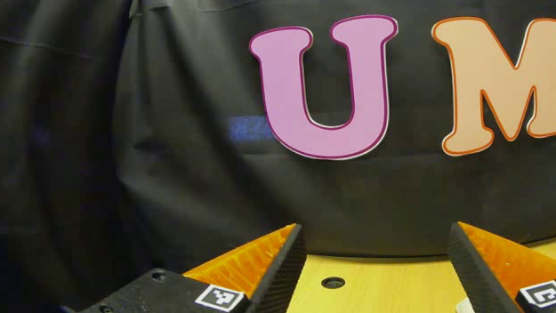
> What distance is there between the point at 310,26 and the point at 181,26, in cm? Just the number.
31.1
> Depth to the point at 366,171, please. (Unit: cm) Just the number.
54.8
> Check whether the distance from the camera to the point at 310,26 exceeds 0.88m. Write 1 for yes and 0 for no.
0
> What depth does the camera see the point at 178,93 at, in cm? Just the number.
63.4
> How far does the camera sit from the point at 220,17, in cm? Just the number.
55.9
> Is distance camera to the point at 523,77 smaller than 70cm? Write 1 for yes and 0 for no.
1
